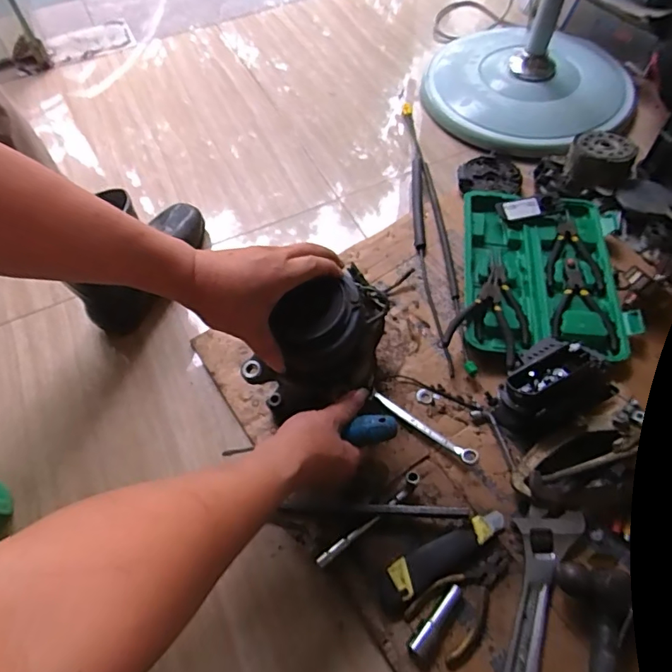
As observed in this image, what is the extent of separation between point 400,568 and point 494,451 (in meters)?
0.186

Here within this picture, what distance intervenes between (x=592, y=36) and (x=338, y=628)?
1307mm

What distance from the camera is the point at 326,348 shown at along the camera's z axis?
1.565 feet

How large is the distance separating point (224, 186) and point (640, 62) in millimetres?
973

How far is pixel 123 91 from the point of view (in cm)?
105.8

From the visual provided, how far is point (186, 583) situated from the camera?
274 mm

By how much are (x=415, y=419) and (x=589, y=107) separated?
2.448ft

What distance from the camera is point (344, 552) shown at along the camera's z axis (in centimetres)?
56.3

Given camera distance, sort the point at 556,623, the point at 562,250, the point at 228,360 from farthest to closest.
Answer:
the point at 562,250 → the point at 228,360 → the point at 556,623

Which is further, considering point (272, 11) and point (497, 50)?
point (272, 11)

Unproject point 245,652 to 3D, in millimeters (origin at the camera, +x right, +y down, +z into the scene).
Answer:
(-95, 330, 520)

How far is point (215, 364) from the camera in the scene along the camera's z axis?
0.691m

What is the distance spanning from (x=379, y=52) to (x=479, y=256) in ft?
2.161

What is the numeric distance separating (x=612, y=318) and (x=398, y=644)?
50.1 cm

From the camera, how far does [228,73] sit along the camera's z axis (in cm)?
108.4

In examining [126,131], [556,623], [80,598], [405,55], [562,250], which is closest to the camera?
[80,598]

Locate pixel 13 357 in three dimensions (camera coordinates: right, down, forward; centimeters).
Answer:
(-47.1, 3.1, 72.7)

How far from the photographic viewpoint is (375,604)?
53.0 centimetres

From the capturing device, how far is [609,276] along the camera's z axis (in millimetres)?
741

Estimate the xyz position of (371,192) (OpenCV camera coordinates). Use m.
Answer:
(0.061, -0.250, 0.868)

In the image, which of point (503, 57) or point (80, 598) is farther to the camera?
point (503, 57)

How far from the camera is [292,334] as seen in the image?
1.525ft

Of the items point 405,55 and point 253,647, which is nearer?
point 253,647
